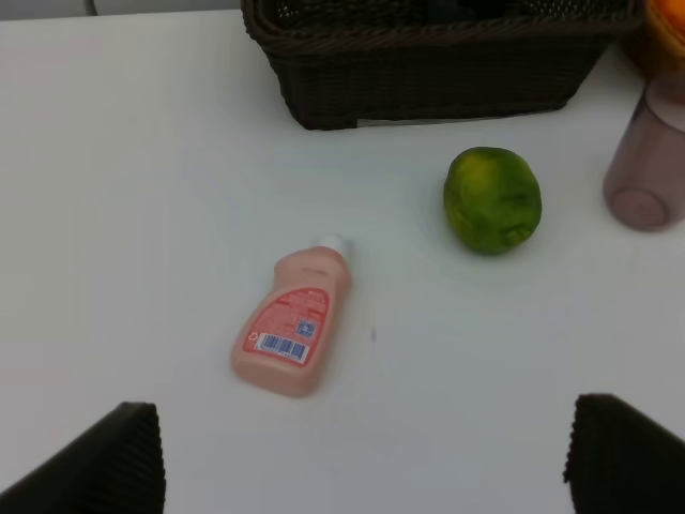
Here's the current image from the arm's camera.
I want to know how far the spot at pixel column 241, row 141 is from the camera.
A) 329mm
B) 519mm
B) 519mm
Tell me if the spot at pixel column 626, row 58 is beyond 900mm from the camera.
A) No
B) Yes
A) No
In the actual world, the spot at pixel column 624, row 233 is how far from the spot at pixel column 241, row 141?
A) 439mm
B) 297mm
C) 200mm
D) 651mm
B) 297mm
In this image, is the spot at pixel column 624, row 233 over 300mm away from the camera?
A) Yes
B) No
A) Yes
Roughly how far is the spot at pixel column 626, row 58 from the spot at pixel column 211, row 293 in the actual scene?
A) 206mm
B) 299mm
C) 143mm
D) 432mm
D) 432mm
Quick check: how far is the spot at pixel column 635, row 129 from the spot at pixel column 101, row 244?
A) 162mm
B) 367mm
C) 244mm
B) 367mm
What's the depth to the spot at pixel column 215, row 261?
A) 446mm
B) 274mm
A) 446mm
